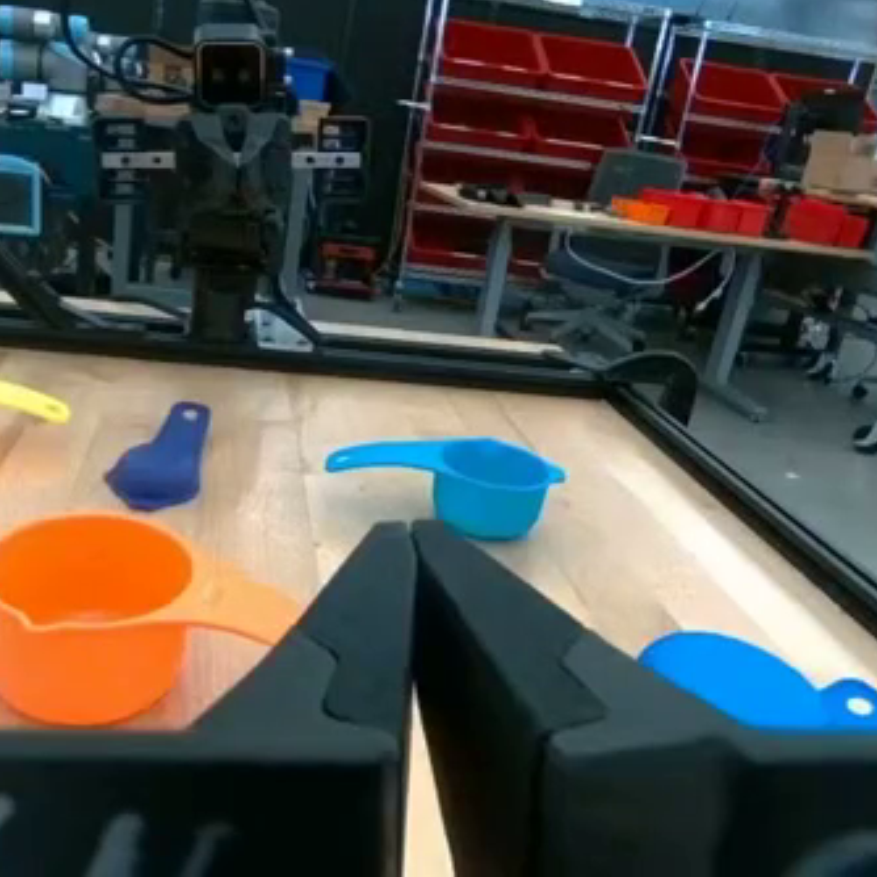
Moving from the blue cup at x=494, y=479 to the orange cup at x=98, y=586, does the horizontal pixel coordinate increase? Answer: no
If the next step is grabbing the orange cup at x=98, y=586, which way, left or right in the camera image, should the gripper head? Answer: left
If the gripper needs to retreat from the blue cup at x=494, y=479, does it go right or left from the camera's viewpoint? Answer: left
